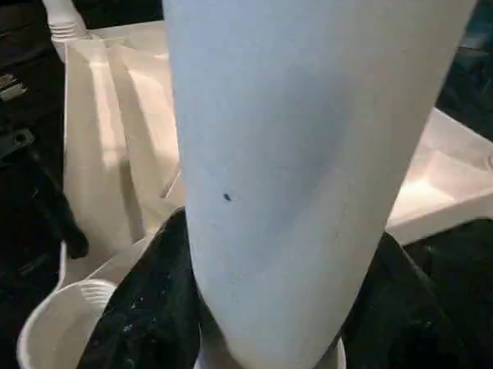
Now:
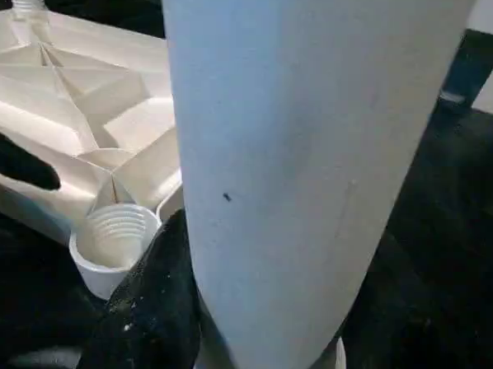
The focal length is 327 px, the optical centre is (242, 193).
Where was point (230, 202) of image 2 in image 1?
moved
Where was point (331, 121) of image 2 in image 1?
out of view
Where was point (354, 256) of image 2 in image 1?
on the gripper
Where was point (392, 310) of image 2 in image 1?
on the gripper
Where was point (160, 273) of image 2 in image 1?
on the gripper
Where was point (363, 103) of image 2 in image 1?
out of view
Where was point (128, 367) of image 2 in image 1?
on the gripper
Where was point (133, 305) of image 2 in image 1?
on the gripper
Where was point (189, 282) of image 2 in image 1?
on the gripper
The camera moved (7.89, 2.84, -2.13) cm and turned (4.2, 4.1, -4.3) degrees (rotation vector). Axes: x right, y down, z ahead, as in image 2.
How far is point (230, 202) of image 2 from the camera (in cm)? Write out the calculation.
Same point in image 1: it moved, so can't triangulate
Estimated depth: about 5.6 cm
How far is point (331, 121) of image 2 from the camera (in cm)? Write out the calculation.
Same point in image 1: out of view, so can't triangulate
Estimated depth: about 4.5 cm
